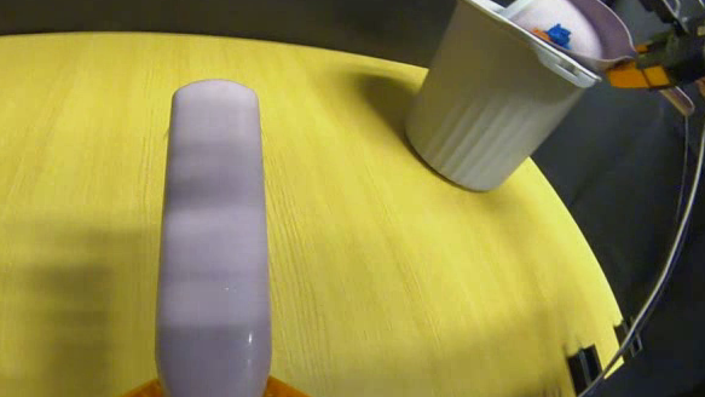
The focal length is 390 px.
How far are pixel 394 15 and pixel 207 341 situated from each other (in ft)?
2.391

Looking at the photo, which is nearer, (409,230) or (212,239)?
(212,239)

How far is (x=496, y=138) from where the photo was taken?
48.1 cm

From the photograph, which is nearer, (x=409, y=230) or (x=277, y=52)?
(x=409, y=230)

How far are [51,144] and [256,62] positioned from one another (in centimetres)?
36.9

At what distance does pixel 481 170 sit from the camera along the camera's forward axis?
0.522 meters

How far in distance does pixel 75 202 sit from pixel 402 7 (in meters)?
0.661

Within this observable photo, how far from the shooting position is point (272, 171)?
1.405 ft

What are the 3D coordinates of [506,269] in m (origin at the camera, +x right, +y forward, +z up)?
(0.212, 0.482, -0.100)

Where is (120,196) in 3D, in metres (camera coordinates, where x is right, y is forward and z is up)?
(-0.219, 0.320, 0.002)

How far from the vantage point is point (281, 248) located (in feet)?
1.189

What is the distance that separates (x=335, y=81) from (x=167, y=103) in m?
0.295

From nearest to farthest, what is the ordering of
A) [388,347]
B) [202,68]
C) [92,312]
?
[92,312] → [388,347] → [202,68]

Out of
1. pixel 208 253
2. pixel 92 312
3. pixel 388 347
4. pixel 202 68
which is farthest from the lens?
pixel 202 68

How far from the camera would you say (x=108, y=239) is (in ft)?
0.937

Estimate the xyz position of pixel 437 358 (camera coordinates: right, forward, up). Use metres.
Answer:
(0.097, 0.352, -0.174)

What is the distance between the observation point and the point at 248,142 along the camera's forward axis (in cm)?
13.1

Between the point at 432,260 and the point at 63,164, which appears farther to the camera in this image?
the point at 432,260

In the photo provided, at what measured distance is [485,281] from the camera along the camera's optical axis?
45.1 centimetres

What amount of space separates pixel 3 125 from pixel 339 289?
0.441m

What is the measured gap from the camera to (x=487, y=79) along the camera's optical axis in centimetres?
43.7

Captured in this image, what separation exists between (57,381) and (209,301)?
8.66 inches

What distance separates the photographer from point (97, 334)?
229mm
